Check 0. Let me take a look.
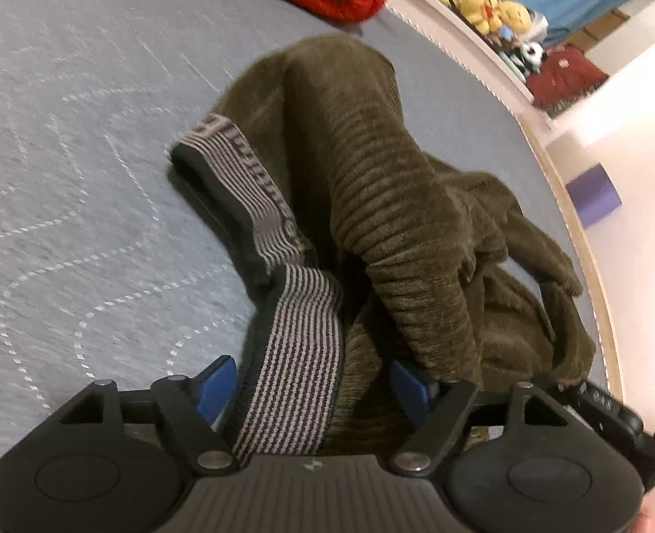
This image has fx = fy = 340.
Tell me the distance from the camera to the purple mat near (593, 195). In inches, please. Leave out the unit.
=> 36.7
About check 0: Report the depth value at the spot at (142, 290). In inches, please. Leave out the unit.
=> 6.4
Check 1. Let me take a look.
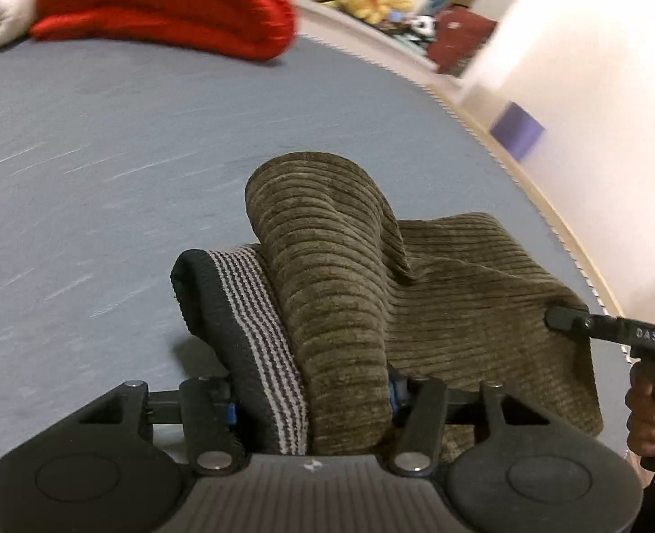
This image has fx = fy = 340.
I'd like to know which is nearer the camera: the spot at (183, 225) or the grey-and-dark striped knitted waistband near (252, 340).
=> grey-and-dark striped knitted waistband near (252, 340)
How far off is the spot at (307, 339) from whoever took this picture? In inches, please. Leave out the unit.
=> 4.4
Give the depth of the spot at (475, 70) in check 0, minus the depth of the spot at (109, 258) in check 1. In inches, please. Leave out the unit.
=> 30.3
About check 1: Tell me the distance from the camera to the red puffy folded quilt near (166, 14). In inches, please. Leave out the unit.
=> 17.3
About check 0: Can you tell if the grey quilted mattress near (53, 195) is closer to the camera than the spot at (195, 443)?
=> No
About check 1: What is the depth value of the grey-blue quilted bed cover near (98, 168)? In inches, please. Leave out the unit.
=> 10.5
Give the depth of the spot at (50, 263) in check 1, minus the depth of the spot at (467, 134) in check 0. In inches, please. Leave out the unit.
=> -15.8
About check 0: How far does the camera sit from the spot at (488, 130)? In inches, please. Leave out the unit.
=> 28.4
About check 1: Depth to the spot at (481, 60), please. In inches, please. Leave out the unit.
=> 48.8
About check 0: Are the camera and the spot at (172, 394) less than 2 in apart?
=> No
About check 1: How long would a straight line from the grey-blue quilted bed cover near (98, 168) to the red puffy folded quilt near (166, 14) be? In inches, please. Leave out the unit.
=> 16.5
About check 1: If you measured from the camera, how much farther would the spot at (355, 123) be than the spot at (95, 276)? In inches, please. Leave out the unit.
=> 16.1
